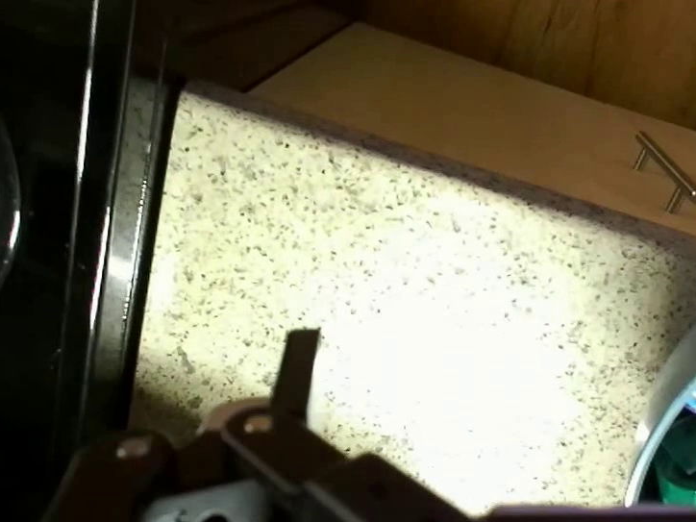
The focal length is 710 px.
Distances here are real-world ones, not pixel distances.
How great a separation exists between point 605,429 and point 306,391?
36.7 centimetres

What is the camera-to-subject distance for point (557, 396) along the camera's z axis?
0.437m

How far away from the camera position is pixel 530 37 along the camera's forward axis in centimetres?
114.9

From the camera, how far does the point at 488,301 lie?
0.419 metres

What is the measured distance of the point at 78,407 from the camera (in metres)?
0.431

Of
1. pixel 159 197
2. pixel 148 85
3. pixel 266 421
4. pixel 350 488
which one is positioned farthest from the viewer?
pixel 159 197

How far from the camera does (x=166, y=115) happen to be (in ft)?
1.293

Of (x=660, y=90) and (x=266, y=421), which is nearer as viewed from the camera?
(x=266, y=421)

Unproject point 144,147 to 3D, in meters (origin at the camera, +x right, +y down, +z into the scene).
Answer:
(-0.107, -0.060, 0.381)

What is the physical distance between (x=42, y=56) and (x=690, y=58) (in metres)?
1.079

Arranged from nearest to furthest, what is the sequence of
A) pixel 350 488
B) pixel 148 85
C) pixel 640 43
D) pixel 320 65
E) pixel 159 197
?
pixel 350 488, pixel 148 85, pixel 159 197, pixel 320 65, pixel 640 43

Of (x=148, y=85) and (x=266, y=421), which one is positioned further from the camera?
(x=148, y=85)

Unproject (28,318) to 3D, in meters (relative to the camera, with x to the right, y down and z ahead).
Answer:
(-0.178, 0.033, 0.404)

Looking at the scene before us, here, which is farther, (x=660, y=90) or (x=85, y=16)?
(x=660, y=90)

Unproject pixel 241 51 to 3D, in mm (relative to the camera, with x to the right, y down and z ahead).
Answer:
(-74, -147, 504)

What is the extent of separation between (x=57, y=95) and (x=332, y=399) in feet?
0.793

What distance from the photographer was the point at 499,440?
1.496 ft

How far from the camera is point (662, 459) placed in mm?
352

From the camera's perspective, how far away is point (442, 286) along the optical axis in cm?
42.0

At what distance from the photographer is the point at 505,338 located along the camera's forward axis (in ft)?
1.400

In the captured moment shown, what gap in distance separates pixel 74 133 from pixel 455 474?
31.5cm

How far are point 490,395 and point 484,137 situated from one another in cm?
26.3

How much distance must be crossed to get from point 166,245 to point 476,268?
0.187 m
